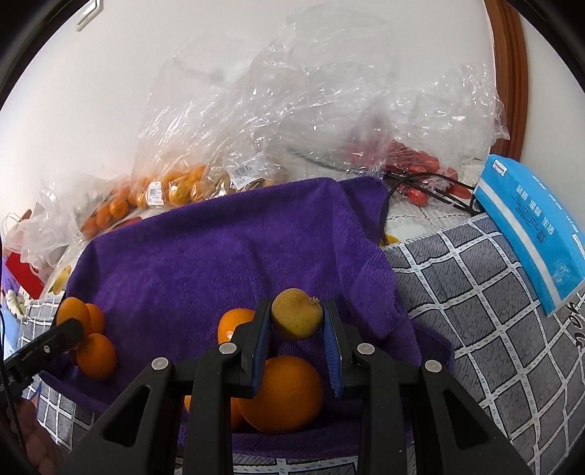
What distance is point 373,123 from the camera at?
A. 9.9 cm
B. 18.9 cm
B. 18.9 cm
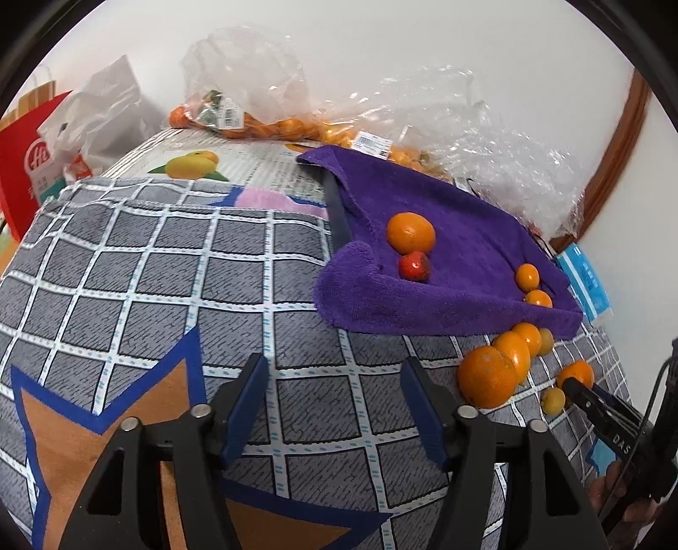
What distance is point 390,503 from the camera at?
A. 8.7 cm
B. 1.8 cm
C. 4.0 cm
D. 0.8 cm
A. 8.7 cm
